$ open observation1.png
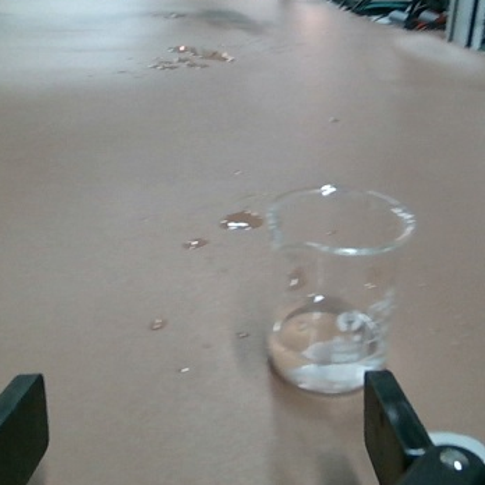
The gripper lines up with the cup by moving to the right.
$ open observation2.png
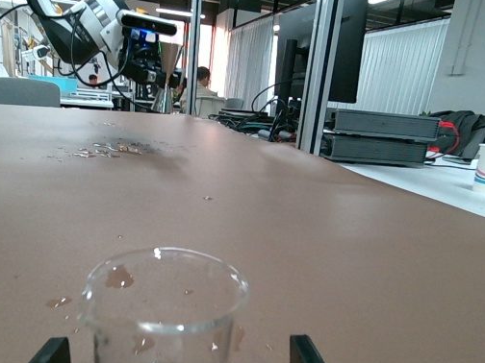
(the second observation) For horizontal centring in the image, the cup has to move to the right.
